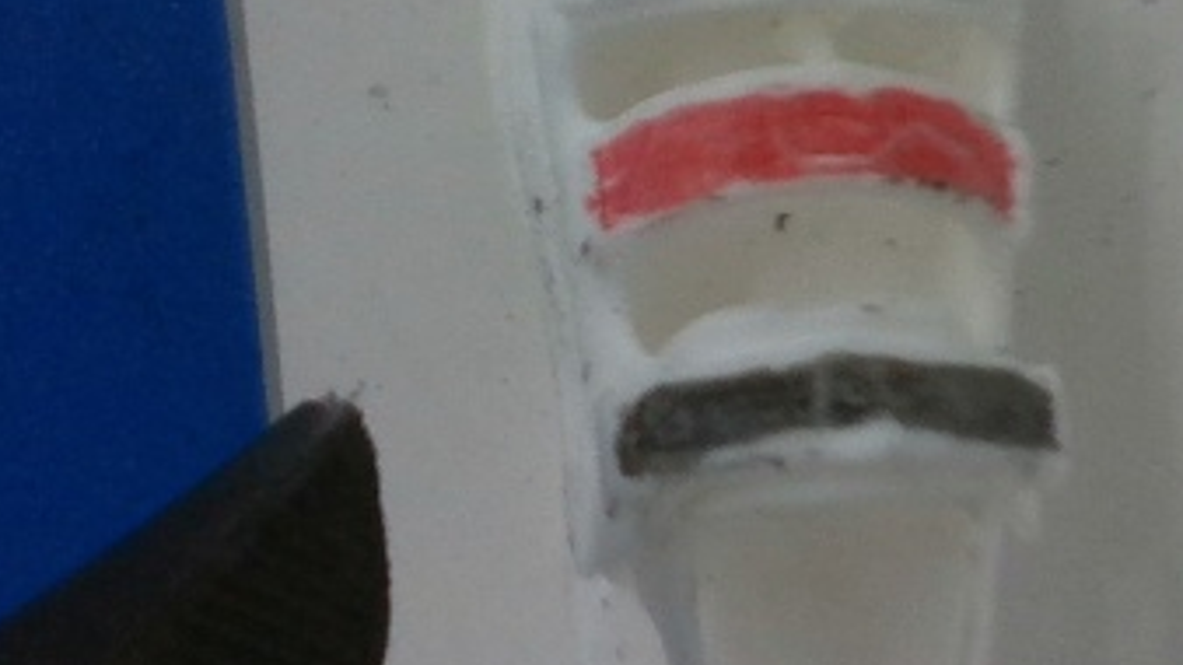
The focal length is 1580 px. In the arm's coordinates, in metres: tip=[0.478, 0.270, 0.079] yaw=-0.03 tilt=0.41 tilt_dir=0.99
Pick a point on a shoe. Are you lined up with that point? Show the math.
Shoe: pixel (778, 166)
Going straight down, the gripper lands at: (788, 476)
Offset right in the image ≈ 0.000 m
Offset up in the image ≈ 0.028 m
Image right, in the arm's axes = (cos(yaw), sin(yaw)) = (cos(-0.03), sin(-0.03)) = (1.000, -0.030)
Image up, in the arm's axes = (-sin(yaw), cos(yaw)) = (0.030, 1.000)
Move = offset right × image right + offset up × image up = 0.000 × (1.000, -0.030) + 0.028 × (0.030, 1.000) = (0.001, 0.028) m
Target = tip + move = (0.478, 0.270) + (0.001, 0.028) = (0.479, 0.298) m
Distance to move = √(0.001² + 0.028²) = 0.028 m
Lined up (within 0.02 m)? 0.028 ≥ 0.02, so no
